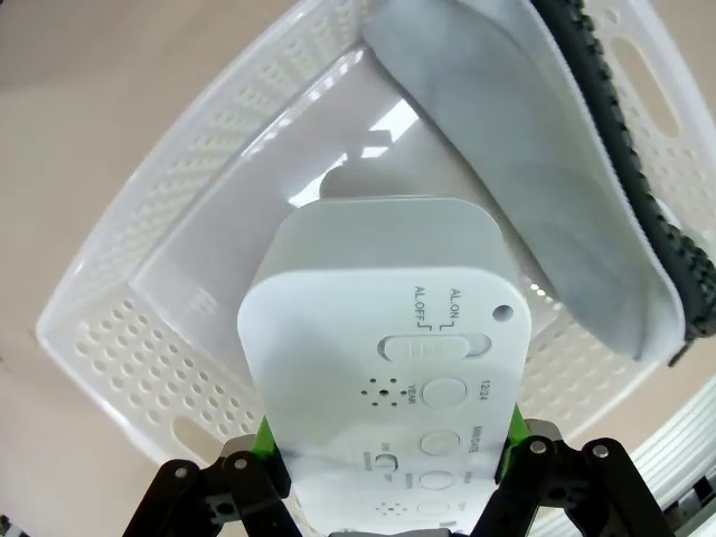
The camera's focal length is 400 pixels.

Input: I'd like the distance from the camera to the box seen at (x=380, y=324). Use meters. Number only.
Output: 0.085
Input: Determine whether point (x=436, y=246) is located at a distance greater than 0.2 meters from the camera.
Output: No.
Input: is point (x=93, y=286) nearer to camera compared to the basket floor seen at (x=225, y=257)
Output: Yes.
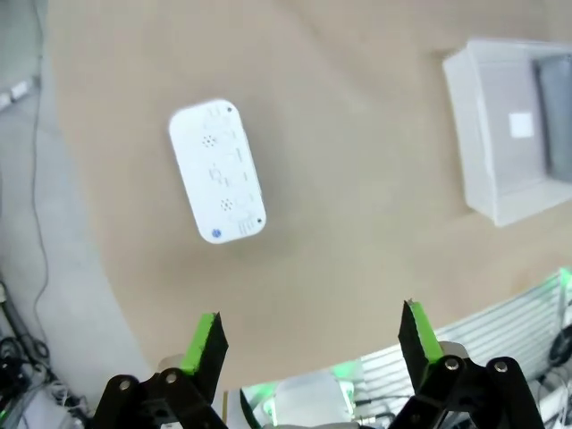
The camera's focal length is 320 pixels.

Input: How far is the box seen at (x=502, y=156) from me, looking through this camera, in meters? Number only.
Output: 0.388
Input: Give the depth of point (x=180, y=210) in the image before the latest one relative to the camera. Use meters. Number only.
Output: 0.193
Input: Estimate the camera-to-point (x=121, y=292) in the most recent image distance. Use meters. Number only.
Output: 0.368
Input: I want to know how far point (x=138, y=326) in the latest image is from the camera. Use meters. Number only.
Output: 0.383
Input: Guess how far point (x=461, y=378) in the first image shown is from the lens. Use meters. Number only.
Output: 0.092
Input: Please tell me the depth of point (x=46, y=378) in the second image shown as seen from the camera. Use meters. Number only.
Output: 1.343
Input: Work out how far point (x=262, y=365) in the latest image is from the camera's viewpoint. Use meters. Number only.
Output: 0.421
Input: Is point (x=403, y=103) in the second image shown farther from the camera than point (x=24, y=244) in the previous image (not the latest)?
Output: Yes.
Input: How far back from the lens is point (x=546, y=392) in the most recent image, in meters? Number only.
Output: 0.678
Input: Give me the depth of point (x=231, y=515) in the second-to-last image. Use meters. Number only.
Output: 0.094
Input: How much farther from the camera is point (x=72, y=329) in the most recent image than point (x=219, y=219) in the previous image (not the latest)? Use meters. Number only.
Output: 1.076
